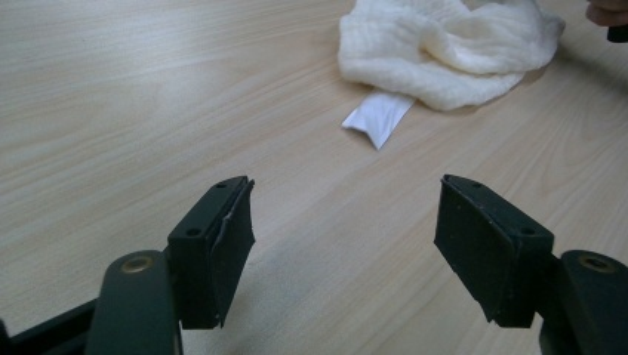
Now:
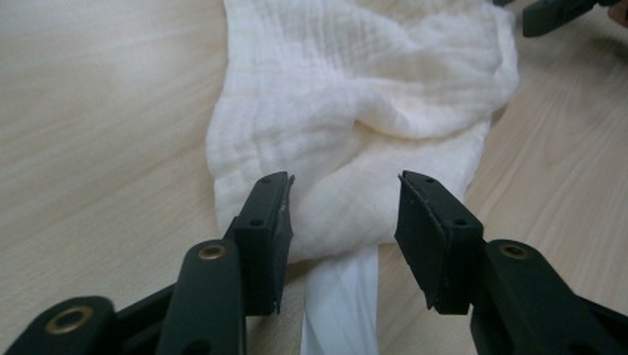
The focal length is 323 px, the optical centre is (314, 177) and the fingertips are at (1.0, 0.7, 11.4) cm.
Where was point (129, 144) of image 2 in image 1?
[170, 153]
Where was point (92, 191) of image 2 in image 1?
[138, 191]
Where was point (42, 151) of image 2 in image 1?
[99, 155]
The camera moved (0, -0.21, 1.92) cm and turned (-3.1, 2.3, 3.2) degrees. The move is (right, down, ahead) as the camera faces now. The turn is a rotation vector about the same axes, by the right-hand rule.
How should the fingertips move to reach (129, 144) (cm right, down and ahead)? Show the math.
Match in image 1: (170, 153)
Lens distortion: small
Without the rotation = (170, 153) rotated by (3.1, -2.3, -3.2) degrees = (152, 143)
Parallax in x = 152 - 129 = 23 px
Pixels from centre = 152 - 314 = -162 px
Depth = (focal length * move right - pixels from centre * move ahead) / parallax = (323 * 0 - (-162) * 1.92) / 23 = (0 - (-311.04)) / 23 = 311.04 / 23 = 13.5 cm
Right of the camera = (x - centre x) * depth / focal length = (129 - 314) * 13.5 / 323 = -7.7 cm
Down from the camera = (y - centre y) * depth / focal length = (144 - 177) * 13.5 / 323 = -1.4 cm
Offset = (right, down, depth) - fingertips = (-7.7, -1.4, 13.5) - (1.0, 0.7, 11.4) = (-8.7, -2.1, 2.1) cm
If I closed now, would that point be between the fingertips? no
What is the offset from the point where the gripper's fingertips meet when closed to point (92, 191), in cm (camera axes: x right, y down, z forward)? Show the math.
Match in image 1: (138, 191)
Lens distortion: small
Without the rotation = (138, 191) rotated by (3.1, -2.3, -3.2) degrees = (122, 184)
Parallax in x = 122 - 92 = 30 px
Pixels from centre = 122 - 314 = -192 px
Depth = (focal length * move right - pixels from centre * move ahead) / parallax = (323 * 0 - (-192) * 1.92) / 30 = (0 - (-368.64)) / 30 = 368.64 / 30 = 12.3 cm
Right of the camera = (x - centre x) * depth / focal length = (92 - 314) * 12.3 / 323 = -8.5 cm
Down from the camera = (y - centre y) * depth / focal length = (191 - 177) * 12.3 / 323 = 0.5 cm
Offset = (right, down, depth) - fingertips = (-8.5, 0.5, 12.3) - (1.0, 0.7, 11.4) = (-9.5, -0.2, 0.9) cm
If I closed now, would that point be between the fingertips? no
